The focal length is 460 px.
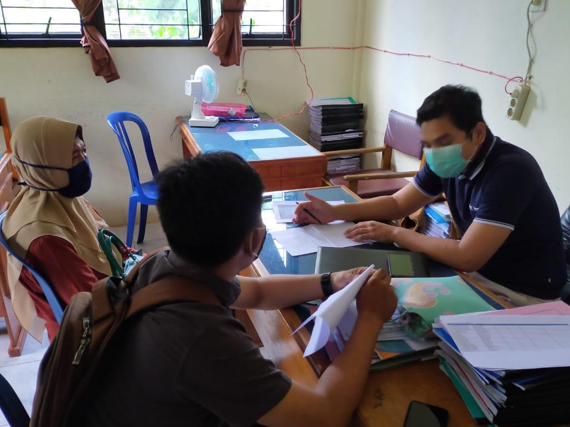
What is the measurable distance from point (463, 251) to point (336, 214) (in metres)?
0.45

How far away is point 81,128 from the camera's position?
163cm

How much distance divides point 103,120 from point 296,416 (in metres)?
3.00

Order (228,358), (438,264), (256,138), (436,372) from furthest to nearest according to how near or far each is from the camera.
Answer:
(256,138)
(438,264)
(436,372)
(228,358)

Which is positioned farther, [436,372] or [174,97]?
[174,97]

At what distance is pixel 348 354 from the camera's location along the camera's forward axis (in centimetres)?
86

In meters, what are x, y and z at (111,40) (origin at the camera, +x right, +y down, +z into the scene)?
(-1.17, -1.17, 3.12)

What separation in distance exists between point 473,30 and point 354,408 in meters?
2.28

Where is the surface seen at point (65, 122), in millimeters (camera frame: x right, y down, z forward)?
(-739, -309, 1563)

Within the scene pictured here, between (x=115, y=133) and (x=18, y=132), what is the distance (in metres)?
1.50

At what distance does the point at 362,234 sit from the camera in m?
1.45

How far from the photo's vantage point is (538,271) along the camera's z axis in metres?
1.45

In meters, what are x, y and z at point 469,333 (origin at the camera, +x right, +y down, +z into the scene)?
(0.35, 0.23, 0.87)

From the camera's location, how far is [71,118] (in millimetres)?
3198

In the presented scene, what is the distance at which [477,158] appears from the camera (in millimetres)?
1437

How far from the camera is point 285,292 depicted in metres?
1.12

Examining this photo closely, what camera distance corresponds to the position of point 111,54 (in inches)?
122

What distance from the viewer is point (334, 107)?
344cm

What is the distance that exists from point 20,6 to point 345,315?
3.11 metres

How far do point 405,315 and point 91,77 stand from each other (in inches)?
115

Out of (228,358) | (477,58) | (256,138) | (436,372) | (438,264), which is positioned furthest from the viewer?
(256,138)

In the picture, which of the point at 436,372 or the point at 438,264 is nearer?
the point at 436,372
